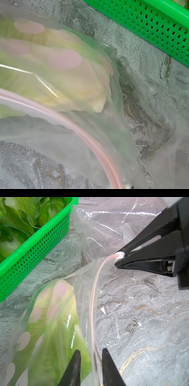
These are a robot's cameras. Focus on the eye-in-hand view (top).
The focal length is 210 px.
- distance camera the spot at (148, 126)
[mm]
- 243 mm
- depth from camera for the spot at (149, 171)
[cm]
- 22.2 cm
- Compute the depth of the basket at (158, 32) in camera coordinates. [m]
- 0.253 m
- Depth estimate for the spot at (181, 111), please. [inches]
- 10.0 in
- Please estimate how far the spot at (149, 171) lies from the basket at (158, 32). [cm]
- 15.7 cm
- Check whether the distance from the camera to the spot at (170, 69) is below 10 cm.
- no
